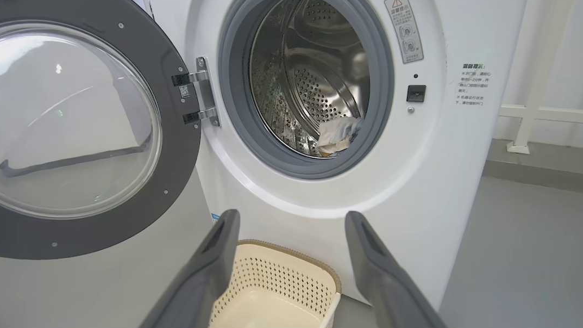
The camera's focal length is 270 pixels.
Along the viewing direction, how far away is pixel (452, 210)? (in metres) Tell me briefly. The distance from the camera to pixel (452, 210) is 0.356 m.
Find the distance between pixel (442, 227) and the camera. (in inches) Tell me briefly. Along the camera's viewing axis, pixel (442, 227) is 14.7 in out.
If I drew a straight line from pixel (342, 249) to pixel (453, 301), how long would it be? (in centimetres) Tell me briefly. As the crow flies, pixel (342, 249) to pixel (453, 301) is 26.3 cm.
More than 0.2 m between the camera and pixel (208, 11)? Yes
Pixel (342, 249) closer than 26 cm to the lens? No
